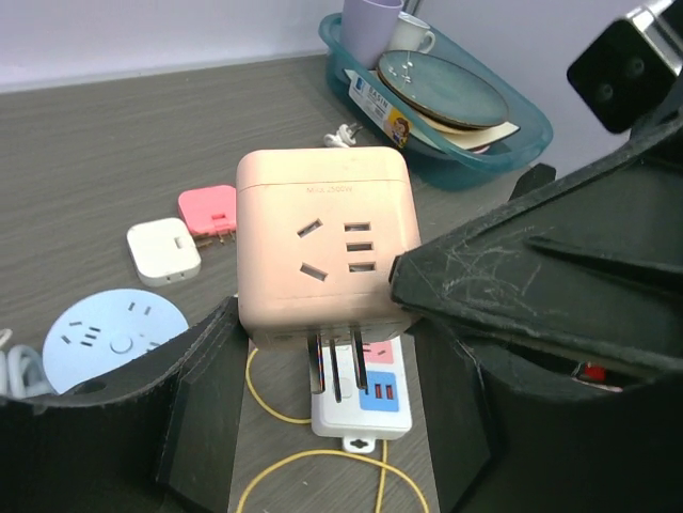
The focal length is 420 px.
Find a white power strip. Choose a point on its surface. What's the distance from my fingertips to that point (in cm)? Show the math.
Where the fingertips would meet: at (333, 310), depth ≈ 14.9 cm
White power strip: at (376, 416), depth ≈ 33.0 cm
Forward = object depth - fingertip depth = 33.0 - 14.9 = 18.1 cm
Right of the fingertips ≈ 3.0 cm
Down from the fingertips ≈ 10.6 cm
Straight-line distance = √(forward² + right² + down²) = √(18.1² + 3.0² + 10.6²) = 21.2 cm
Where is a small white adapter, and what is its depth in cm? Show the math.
Position in the image: (164, 253)
Opposite edges: (133, 259), (194, 243)
Size in pixels = √((194 - 133)² + (259 - 243)²) = 63 px
Physical size ≈ 5.5 cm
Distance from the camera = focal length · physical size / size in pixels = 420 · 5.5 / 63 = 36.7 cm
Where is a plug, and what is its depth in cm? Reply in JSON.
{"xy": [326, 216], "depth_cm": 12.4}
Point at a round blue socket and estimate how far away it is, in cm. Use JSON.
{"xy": [110, 328], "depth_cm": 31.7}
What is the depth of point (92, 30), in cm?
51.9
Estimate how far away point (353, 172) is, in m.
0.131
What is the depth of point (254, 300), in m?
0.115
